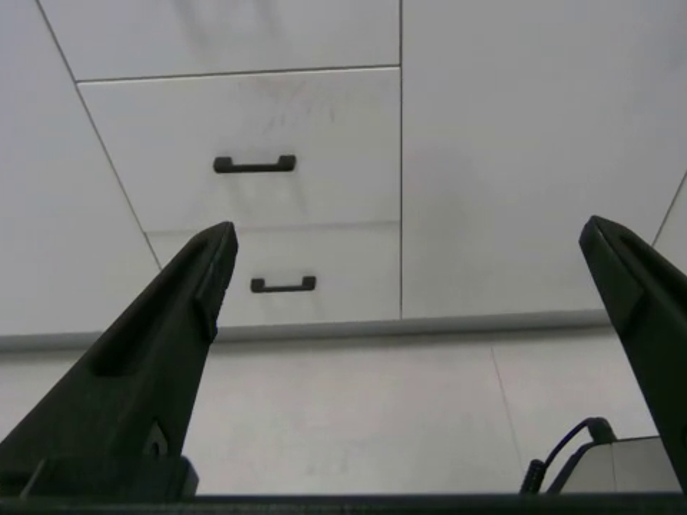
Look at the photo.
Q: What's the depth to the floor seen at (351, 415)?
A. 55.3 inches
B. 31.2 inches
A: B
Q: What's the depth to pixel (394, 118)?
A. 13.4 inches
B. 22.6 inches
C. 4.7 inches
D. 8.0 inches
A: B
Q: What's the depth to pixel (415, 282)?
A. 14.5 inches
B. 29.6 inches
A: B
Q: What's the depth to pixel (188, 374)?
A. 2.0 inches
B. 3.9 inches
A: B
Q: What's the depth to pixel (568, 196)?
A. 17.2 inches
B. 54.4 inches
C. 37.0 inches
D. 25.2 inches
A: D
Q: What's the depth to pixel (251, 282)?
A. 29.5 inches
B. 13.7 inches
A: A
